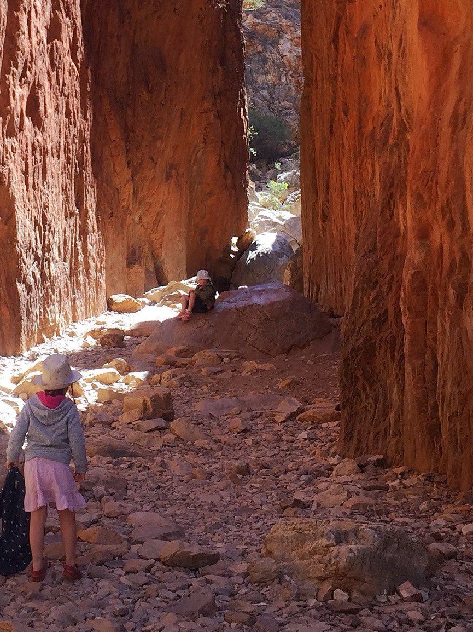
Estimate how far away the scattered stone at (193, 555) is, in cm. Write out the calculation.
Endpoints: (159, 550), (218, 561)
Physical span ≈ 30.9 cm
Apparent span = √((218 - 159)² + (561 - 550)²) = 60 px
Focal length ≈ 910 px
Depth = focal length × physical span / apparent span = 910 × 30.9 / 60 = 468.6 cm
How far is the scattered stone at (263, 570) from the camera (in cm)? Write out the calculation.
Endpoints: (247, 570), (279, 570)
Physical span ≈ 15.4 cm
Apparent span = 279 - 247 = 32 px
Depth = focal length × physical span / apparent span = 910 × 15.4 / 32 = 437.9 cm
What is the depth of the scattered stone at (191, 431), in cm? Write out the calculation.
Endpoints: (176, 418), (208, 440)
Physical span ≈ 33.1 cm
Apparent span = √((208 - 176)² + (440 - 418)²) = 39 px
Depth = focal length × physical span / apparent span = 910 × 33.1 / 39 = 772.3 cm
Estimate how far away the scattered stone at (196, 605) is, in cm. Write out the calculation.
Endpoints: (170, 609), (215, 600)
Physical span ≈ 20.7 cm
Apparent span = √((215 - 170)² + (609 - 600)²) = 46 px
Depth = focal length × physical span / apparent span = 910 × 20.7 / 46 = 409.5 cm
